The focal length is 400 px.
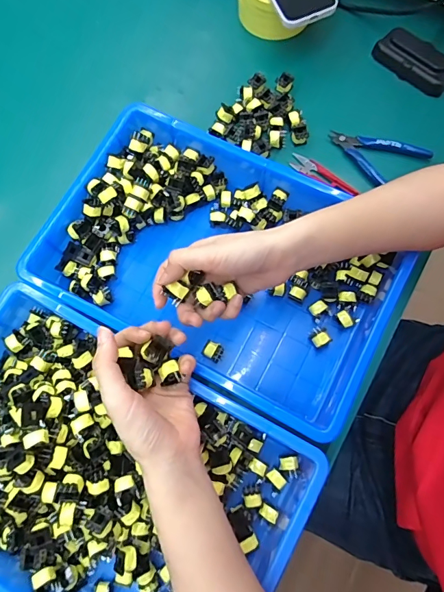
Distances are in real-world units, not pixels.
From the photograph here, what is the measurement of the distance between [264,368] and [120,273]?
0.20 metres

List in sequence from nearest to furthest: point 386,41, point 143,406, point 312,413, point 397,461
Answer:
point 143,406
point 312,413
point 397,461
point 386,41

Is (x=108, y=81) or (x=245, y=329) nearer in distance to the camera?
(x=245, y=329)

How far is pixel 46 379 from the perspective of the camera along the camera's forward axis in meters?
0.41

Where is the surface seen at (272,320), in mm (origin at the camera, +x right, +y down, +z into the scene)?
(57, 28, 457)

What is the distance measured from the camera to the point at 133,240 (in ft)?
1.60

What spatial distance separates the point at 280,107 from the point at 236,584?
1.674 ft

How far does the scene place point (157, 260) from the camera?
0.49 m

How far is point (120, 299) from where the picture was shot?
47.8 centimetres

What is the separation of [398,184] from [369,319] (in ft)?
0.48

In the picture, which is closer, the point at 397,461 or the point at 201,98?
the point at 397,461

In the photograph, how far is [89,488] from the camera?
353 millimetres

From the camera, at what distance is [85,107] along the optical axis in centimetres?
55.6

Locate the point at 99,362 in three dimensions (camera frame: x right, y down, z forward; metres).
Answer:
(-0.091, 0.050, 0.302)

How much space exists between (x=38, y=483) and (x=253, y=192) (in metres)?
0.36

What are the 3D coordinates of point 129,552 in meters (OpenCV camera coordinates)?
(-0.084, 0.233, 0.366)

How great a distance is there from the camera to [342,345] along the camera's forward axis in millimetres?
446

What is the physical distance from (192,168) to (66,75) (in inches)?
10.60

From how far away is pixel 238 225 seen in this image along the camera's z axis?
0.47 meters

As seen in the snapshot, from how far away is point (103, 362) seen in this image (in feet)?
0.99

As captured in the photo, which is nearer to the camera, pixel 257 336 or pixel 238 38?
pixel 257 336

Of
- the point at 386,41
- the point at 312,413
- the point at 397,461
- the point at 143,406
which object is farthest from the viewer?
the point at 386,41

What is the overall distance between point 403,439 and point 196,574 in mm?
299
